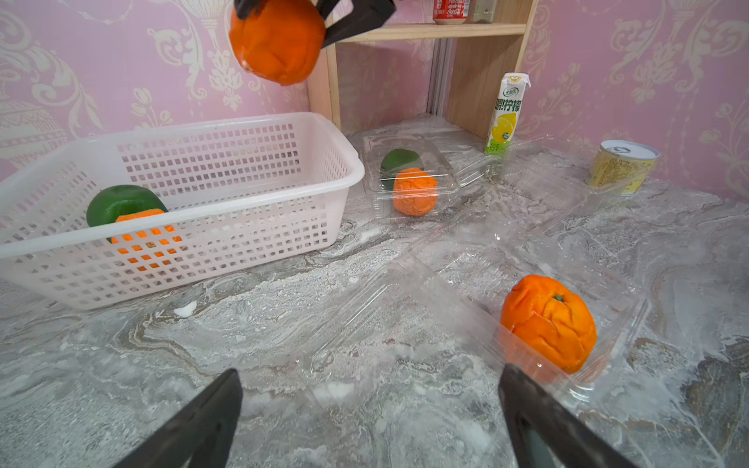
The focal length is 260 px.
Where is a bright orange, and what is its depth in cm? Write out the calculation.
Position in the image: (277, 38)
Edges: (231, 42), (322, 42)
Size in the image = 322 - 231 = 91 px
Actual size: about 6.9 cm
Depth = focal length * actual size / size in the image = 260 * 6.9 / 91 = 19.7 cm
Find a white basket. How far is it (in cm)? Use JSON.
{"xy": [251, 181], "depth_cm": 45.6}
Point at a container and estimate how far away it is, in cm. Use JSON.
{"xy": [625, 160], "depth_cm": 41.2}
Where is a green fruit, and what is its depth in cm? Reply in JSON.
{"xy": [121, 200], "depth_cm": 30.8}
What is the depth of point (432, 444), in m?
0.187
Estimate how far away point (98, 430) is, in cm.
19.6
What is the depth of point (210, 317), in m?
0.269
